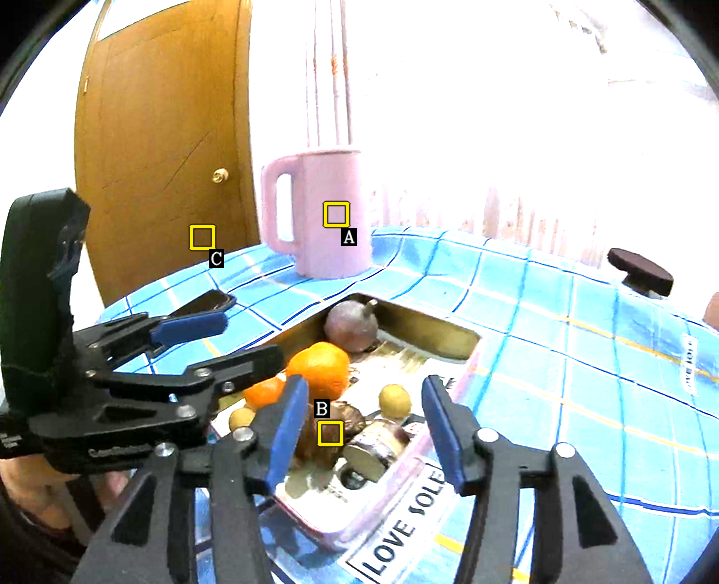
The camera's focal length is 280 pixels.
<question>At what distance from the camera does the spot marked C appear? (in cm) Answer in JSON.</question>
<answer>{"estimate_cm": 93.7}</answer>
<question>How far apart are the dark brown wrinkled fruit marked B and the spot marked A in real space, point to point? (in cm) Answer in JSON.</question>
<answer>{"estimate_cm": 33.2}</answer>
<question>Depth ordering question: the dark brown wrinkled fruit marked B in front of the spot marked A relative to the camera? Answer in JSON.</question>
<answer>{"estimate": true}</answer>
